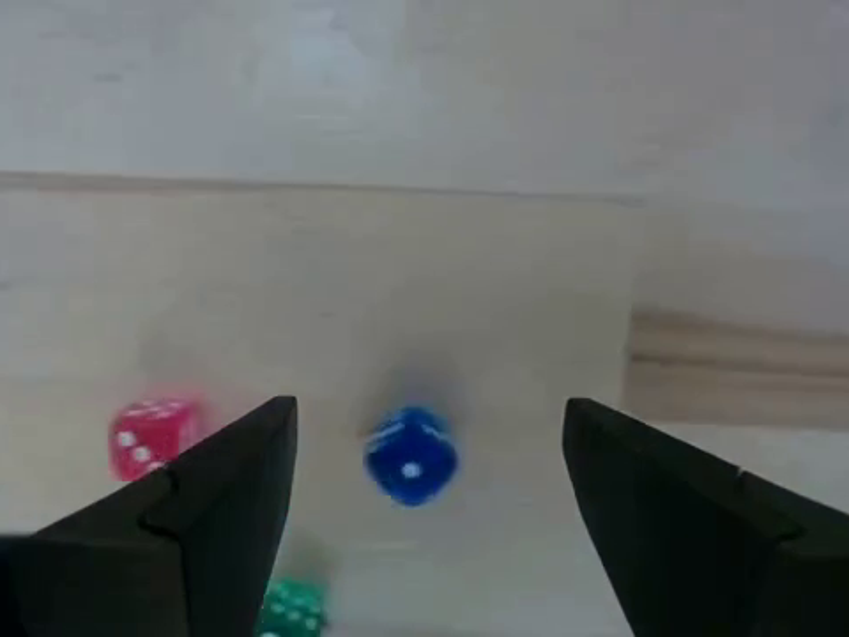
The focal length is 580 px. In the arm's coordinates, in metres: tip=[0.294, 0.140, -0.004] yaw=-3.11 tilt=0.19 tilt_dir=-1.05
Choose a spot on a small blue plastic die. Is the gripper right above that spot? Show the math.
Small blue plastic die: at (413, 455)
Going straight down, the gripper lands at: (433, 402)
Offset right in the image ≈ -0.003 m
Offset up in the image ≈ -0.007 m
Image right, in the arm's axes = (cos(yaw), sin(yaw)) = (cos(-3.11), sin(-3.11)) = (-1.000, -0.032)
Image up, in the arm's axes = (-sin(yaw), cos(yaw)) = (0.032, -1.000)
Move = offset right · image right + offset up · image up = -0.003 · (-1.000, -0.032) + (-0.007) · (0.032, -1.000) = (0.003, 0.007) m
Target = tip + move = (0.294, 0.140) + (0.003, 0.007) = (0.297, 0.147) m
Length of the move = √(0.003² + 0.007²) = 0.008 m
Lined up (within 0.02 m)? 0.008 < 0.02, so yes
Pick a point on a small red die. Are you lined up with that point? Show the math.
Small red die: at (151, 436)
Going straight down, the gripper lands at: (433, 402)
Offset right in the image ≈ -0.053 m
Offset up in the image ≈ -0.004 m
Image right, in the arm's axes = (cos(yaw), sin(yaw)) = (cos(-3.11), sin(-3.11)) = (-1.000, -0.032)
Image up, in the arm's axes = (-sin(yaw), cos(yaw)) = (0.032, -1.000)
Move = offset right · image right + offset up · image up = -0.053 · (-1.000, -0.032) + (-0.004) · (0.032, -1.000) = (0.053, 0.006) m
Target = tip + move = (0.294, 0.140) + (0.053, 0.006) = (0.347, 0.146) m
Length of the move = √(0.053² + 0.006²) = 0.053 m
Lined up (within 0.02 m)? 0.053 ≥ 0.02, so no
